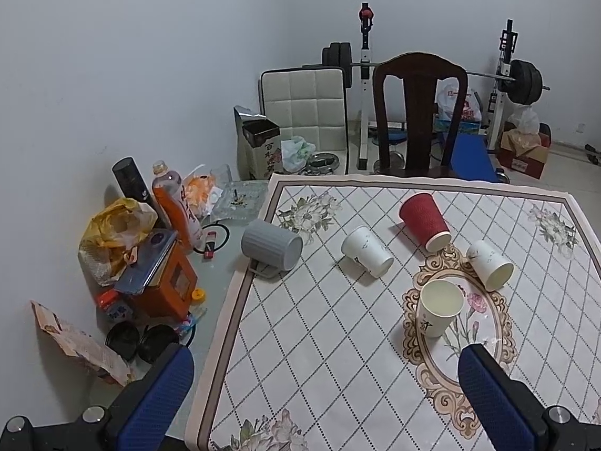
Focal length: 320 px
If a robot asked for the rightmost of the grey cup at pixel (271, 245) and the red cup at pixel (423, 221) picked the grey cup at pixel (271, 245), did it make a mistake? Yes.
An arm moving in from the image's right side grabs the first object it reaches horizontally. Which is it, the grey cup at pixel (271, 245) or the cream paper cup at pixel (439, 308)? The cream paper cup.
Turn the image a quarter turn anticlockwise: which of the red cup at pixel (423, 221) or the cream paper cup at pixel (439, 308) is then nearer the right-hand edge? The cream paper cup.
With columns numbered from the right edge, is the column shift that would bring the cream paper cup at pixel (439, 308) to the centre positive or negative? Positive.
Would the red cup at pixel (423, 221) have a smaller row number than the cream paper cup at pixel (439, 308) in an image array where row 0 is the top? Yes.
